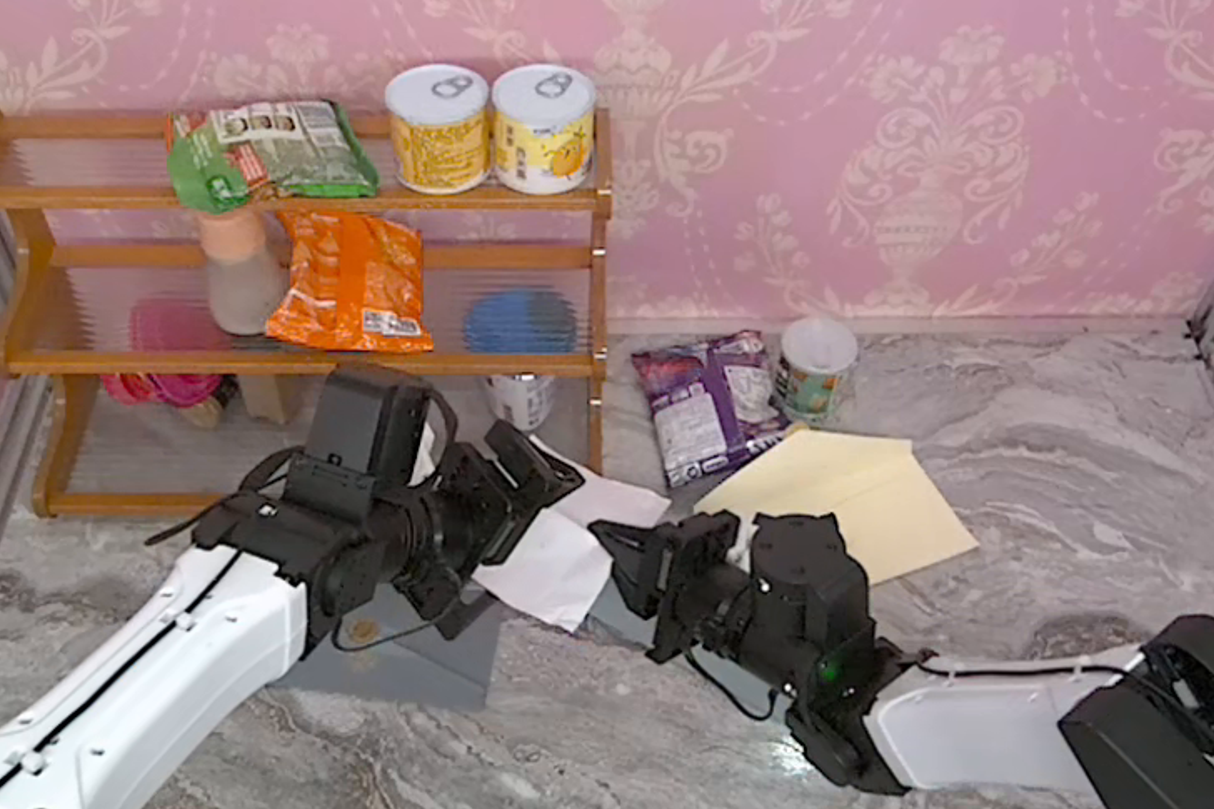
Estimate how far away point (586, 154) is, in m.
0.907
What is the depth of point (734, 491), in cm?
108.2
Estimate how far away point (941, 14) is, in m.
0.989
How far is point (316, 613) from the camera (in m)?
0.614
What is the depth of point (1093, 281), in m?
1.231
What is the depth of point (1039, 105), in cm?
106.2
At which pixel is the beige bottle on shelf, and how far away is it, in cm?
(242, 277), 97.8 cm
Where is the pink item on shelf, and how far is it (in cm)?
(160, 322), 104.9 cm
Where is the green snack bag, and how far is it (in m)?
(232, 157), 0.884 m
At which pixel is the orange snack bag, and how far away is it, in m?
(354, 282), 1.004 m
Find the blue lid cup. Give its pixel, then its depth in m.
(512, 322), 1.080 m
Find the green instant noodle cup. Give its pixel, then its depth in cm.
(816, 354), 111.6 cm
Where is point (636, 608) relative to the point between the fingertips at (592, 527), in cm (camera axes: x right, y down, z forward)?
2.8, 5.0, -6.1
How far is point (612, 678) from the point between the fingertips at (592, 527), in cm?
15.2
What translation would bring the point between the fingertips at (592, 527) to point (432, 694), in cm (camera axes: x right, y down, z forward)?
-12.4, 13.6, 7.0
